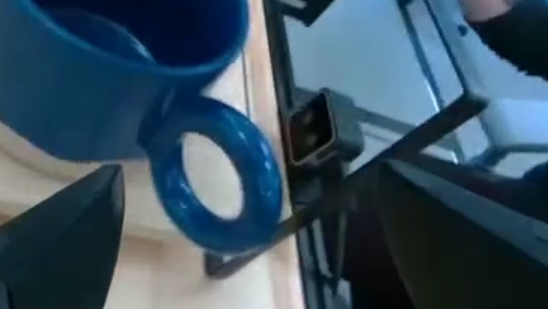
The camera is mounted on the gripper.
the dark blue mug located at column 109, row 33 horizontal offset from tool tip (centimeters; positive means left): 6.1
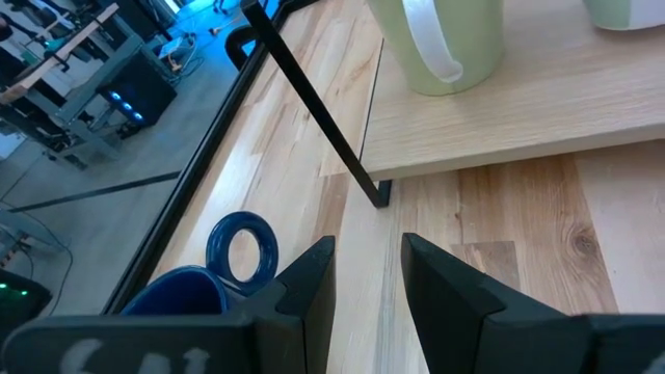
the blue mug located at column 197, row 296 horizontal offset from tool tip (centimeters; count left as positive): 10.0
